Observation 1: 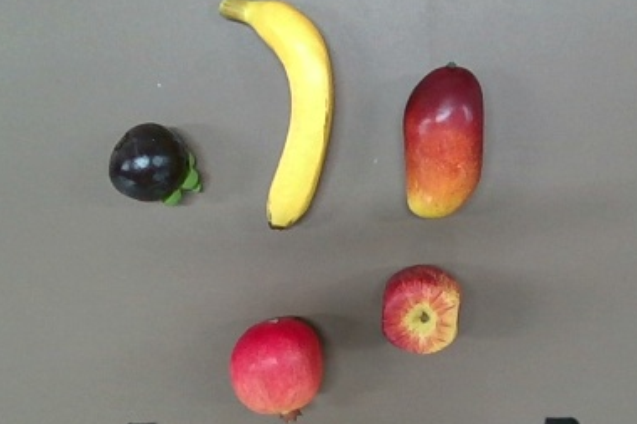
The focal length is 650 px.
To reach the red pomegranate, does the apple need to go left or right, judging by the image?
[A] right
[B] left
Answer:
[B] left
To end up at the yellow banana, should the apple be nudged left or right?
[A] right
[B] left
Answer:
[B] left
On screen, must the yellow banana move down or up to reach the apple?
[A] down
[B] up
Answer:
[A] down
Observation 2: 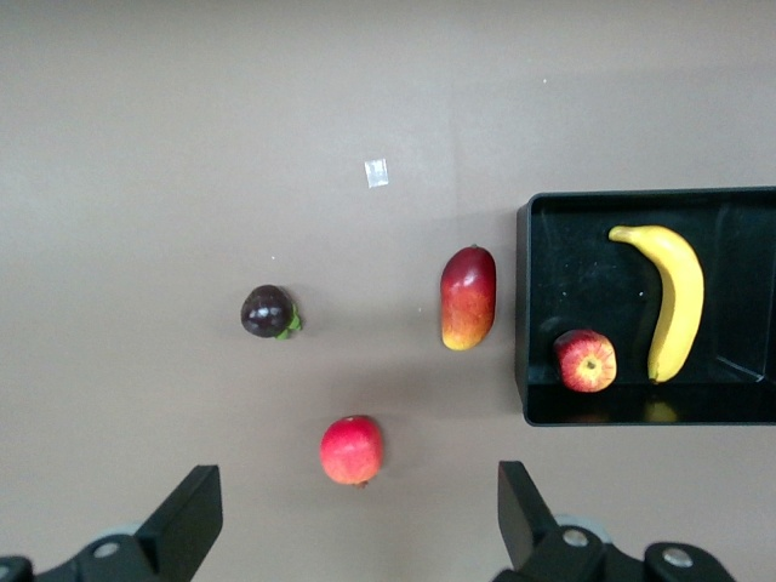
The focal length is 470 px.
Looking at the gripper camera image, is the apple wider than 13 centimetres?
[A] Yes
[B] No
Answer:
[B] No
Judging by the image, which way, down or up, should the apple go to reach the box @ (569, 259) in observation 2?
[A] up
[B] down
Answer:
[A] up
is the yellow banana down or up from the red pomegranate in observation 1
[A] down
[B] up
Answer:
[B] up
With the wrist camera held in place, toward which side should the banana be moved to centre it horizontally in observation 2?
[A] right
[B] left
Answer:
[B] left
